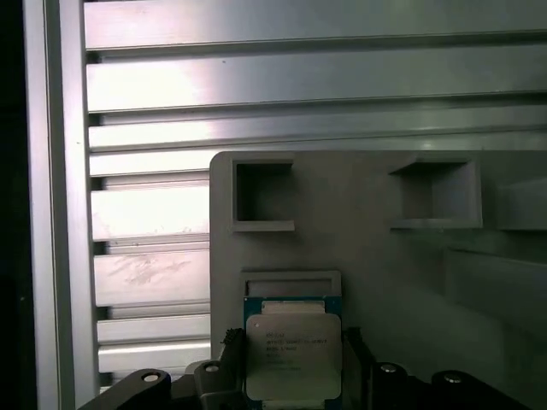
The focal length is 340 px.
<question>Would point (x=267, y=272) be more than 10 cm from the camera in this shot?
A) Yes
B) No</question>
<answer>A) Yes</answer>
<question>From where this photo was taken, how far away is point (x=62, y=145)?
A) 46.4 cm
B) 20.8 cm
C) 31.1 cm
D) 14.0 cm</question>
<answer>B) 20.8 cm</answer>
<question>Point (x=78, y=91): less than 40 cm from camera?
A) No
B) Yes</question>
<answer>B) Yes</answer>
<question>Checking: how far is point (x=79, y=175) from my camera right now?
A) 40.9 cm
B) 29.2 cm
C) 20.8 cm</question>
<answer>C) 20.8 cm</answer>
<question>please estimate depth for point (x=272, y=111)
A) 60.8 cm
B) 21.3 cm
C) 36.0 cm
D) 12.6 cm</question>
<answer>B) 21.3 cm</answer>
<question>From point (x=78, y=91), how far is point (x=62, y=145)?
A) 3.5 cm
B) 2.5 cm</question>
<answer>A) 3.5 cm</answer>
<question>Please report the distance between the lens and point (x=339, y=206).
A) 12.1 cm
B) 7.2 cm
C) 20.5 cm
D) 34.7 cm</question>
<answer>C) 20.5 cm</answer>
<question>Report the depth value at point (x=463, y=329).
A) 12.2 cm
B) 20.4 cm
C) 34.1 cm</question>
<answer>B) 20.4 cm</answer>
